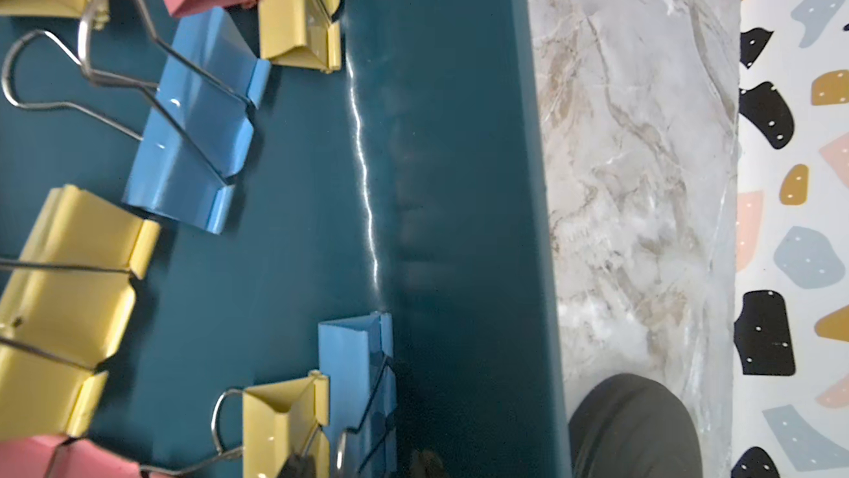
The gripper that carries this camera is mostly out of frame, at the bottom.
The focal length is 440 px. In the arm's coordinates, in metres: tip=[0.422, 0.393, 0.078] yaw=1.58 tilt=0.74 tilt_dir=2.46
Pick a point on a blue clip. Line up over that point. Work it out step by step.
Blue clip: pixel (356, 371)
Going straight down, the gripper lands at: (305, 424)
Error right in the image ≈ 0.016 m
Error up in the image ≈ 0.012 m
Image right, in the arm's axes = (cos(yaw), sin(yaw)) = (cos(1.58), sin(1.58)) = (-0.009, 1.000)
Image up, in the arm's axes = (-sin(yaw), cos(yaw)) = (-1.000, -0.009)
Move = error right × image right + error up × image up = 0.016 × (-0.009, 1.000) + 0.012 × (-1.000, -0.009) = (-0.012, 0.016) m
Goal = tip + move = (0.422, 0.393) + (-0.012, 0.016) = (0.410, 0.409) m
Distance to move = √((-0.012)² + 0.016²) = 0.02000 m
Lined up before the move (within 0.02 m)? 0.02000 ≥ 0.02, so no
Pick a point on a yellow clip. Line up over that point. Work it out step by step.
Yellow clip: pixel (283, 426)
Going straight down, the gripper lands at: (305, 424)
Error right in the image ≈ -0.009 m
Error up in the image ≈ 0.002 m
Image right, in the arm's axes = (cos(yaw), sin(yaw)) = (cos(1.58), sin(1.58)) = (-0.009, 1.000)
Image up, in the arm's axes = (-sin(yaw), cos(yaw)) = (-1.000, -0.009)
Move = error right × image right + error up × image up = -0.009 × (-0.009, 1.000) + 0.002 × (-1.000, -0.009) = (-0.002, -0.009) m
Goal = tip + move = (0.422, 0.393) + (-0.002, -0.009) = (0.420, 0.384) m
Distance to move = √((-0.002)² + (-0.009)²) = 0.009 m
Lined up before the move (within 0.02 m)? 0.009 < 0.02, so yes
